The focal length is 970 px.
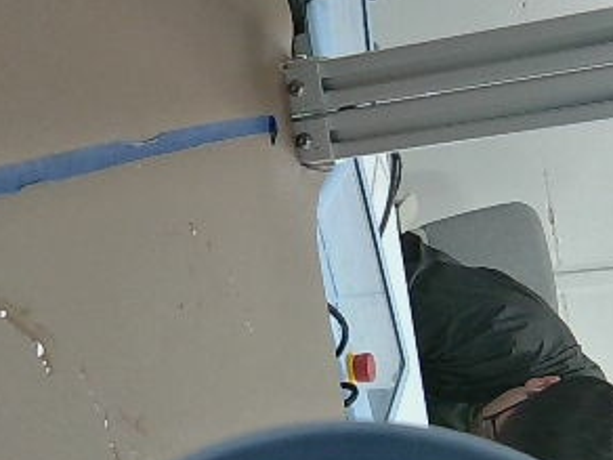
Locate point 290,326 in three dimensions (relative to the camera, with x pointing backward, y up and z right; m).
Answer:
(-0.577, -0.058, -0.009)

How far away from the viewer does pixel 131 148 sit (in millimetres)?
411

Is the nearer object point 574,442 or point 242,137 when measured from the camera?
point 242,137

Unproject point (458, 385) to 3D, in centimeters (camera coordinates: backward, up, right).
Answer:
(-155.0, -24.7, 24.1)

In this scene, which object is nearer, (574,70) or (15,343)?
(15,343)

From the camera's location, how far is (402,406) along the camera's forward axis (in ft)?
3.93

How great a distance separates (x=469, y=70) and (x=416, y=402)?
0.81 meters

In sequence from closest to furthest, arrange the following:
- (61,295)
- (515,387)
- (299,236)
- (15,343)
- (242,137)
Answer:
1. (15,343)
2. (61,295)
3. (242,137)
4. (299,236)
5. (515,387)

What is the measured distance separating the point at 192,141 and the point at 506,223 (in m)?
1.67

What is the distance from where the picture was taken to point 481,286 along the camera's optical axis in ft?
5.20

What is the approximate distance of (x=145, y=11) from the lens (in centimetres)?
44.0

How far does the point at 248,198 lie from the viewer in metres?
0.53

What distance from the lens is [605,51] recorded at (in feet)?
1.79

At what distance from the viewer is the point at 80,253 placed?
0.36 metres

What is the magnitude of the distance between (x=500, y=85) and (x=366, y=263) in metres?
0.49

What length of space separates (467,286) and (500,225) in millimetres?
511

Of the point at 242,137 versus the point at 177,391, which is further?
the point at 242,137

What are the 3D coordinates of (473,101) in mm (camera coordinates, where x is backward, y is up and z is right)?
(-570, 74, 96)

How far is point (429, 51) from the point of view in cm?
57.3

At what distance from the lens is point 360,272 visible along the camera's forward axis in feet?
3.32

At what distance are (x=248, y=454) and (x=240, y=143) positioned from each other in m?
0.35

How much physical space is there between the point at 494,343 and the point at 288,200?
3.267 ft

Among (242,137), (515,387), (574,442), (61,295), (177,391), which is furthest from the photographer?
(515,387)
